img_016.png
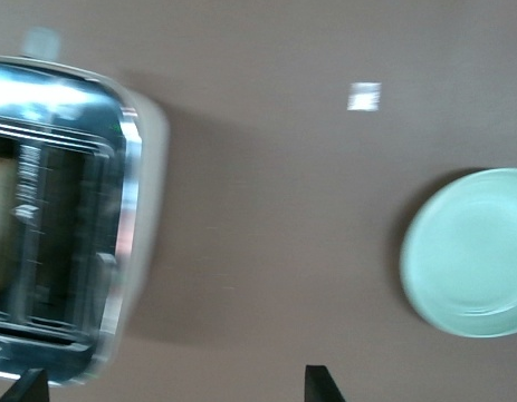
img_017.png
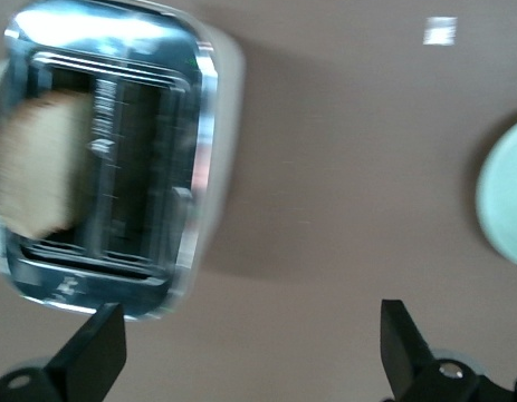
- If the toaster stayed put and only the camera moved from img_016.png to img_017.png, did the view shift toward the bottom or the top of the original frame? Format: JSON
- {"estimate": "the bottom"}
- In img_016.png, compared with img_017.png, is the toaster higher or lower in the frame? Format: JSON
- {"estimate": "lower"}
